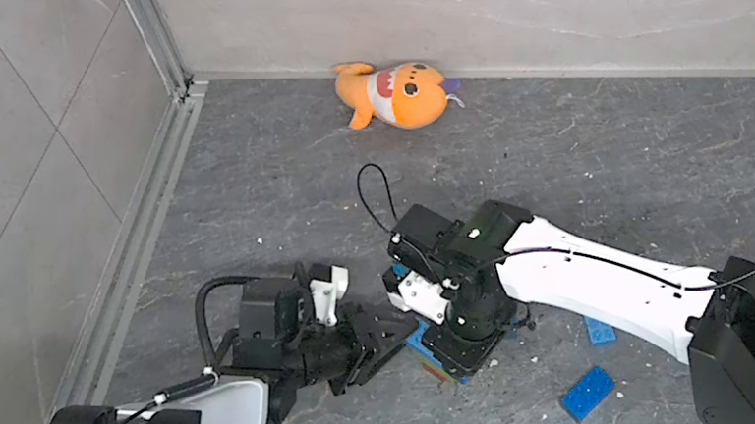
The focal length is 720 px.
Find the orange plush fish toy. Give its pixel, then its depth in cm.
(411, 96), 108.5 cm
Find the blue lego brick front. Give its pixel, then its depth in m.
(589, 392), 0.868 m
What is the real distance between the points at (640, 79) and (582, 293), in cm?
71.2
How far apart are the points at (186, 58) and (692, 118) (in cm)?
86.8
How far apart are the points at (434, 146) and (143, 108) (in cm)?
48.4
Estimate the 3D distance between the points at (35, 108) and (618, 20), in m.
0.85
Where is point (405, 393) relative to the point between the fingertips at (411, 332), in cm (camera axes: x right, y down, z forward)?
-0.8, 7.8, 0.7
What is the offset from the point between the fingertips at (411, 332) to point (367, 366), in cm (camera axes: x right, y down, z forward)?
-4.2, 1.8, -7.6
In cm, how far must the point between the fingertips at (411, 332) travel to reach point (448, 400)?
9.6
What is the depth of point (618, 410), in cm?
87.6
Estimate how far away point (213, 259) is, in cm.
101.7
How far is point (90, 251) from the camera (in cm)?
107.2
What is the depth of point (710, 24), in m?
1.19
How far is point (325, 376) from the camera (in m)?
0.79
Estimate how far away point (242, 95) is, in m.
1.21
